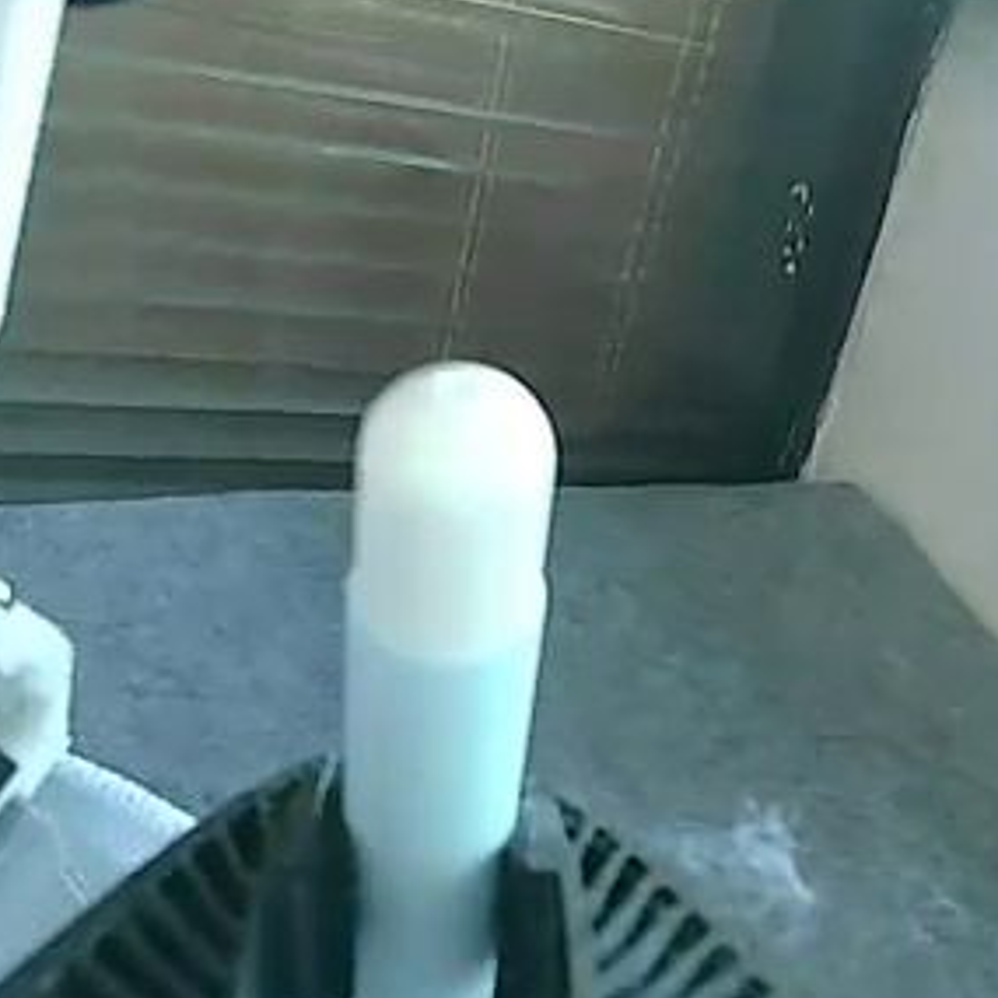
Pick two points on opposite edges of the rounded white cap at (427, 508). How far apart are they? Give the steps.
Actual size ≈ 1.3 cm
Edges: (356, 504), (549, 516)
Size in the image = √((549 − 356)² + (516 − 504)²) = 193 px
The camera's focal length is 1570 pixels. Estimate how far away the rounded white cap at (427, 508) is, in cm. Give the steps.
Depth = focal length × actual size / size in the image = 1570 × 1.3 / 193 = 10.6 cm
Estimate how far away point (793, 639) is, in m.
0.61
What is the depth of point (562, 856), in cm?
11.3
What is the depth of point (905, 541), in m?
0.71
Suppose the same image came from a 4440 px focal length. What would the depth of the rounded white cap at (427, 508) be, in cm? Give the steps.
Depth = focal length × actual size / size in the image = 4440 × 1.3 / 193 = 29.9 cm
